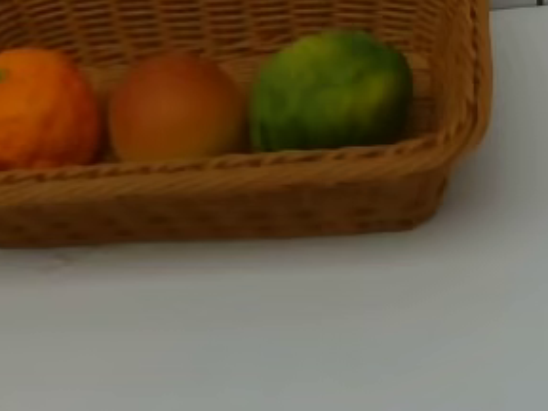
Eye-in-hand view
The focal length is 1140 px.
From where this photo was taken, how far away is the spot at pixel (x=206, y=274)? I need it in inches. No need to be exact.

Around 22 inches.

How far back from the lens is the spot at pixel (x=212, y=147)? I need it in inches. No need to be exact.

Around 22 inches.

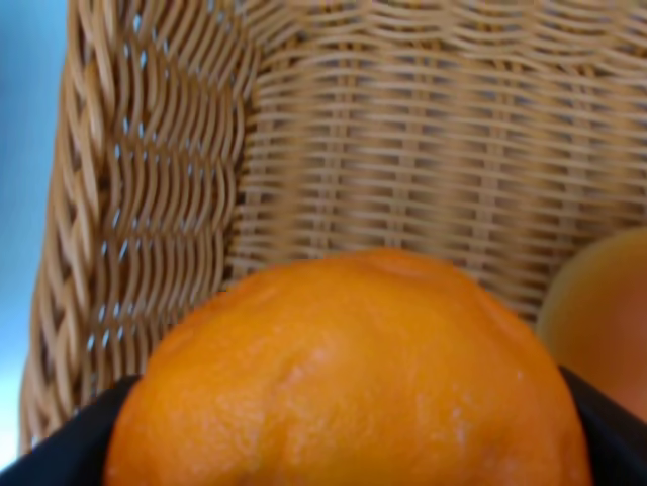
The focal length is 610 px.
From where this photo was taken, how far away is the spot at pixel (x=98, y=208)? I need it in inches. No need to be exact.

Around 6 inches.

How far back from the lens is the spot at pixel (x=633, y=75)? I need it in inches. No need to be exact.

Around 7 inches.

